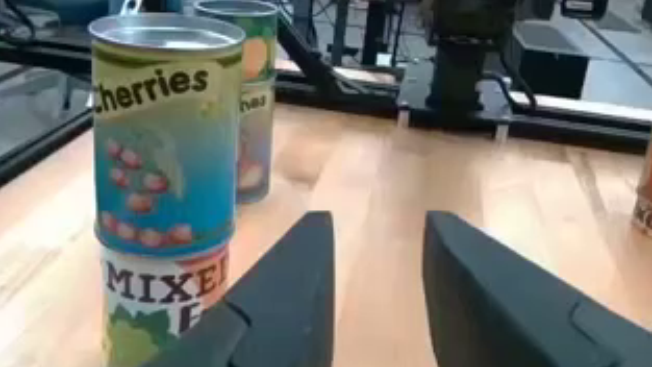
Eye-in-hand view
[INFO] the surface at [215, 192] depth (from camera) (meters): 0.31
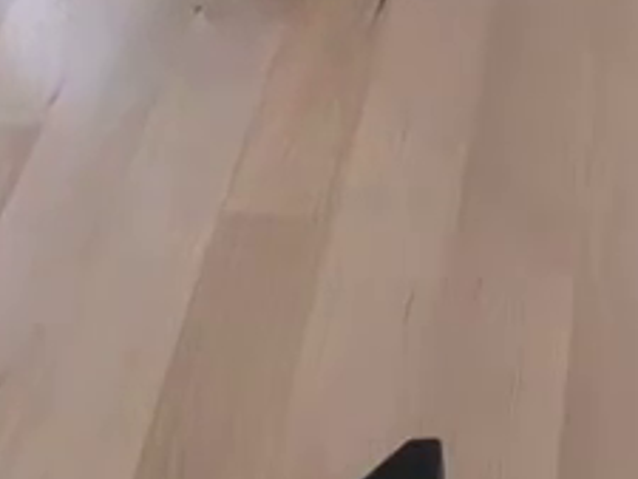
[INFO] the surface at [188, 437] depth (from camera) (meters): 0.33
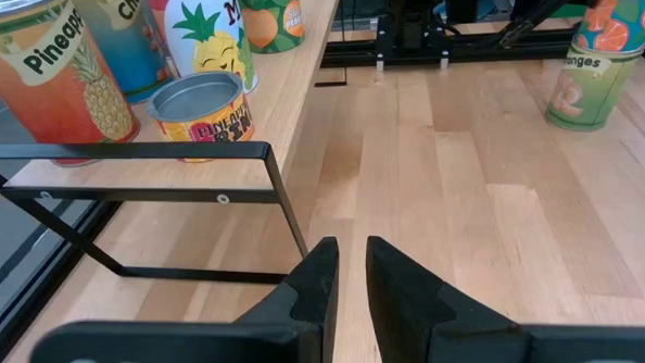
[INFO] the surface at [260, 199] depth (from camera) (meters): 0.21
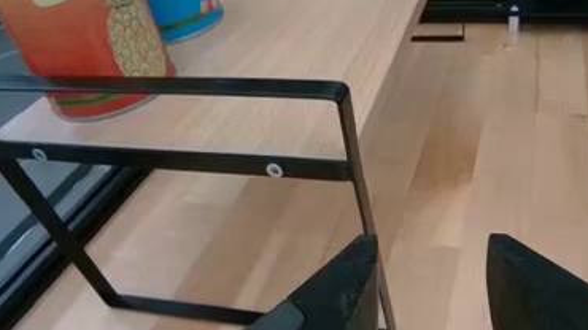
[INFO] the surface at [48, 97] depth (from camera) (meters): 0.30
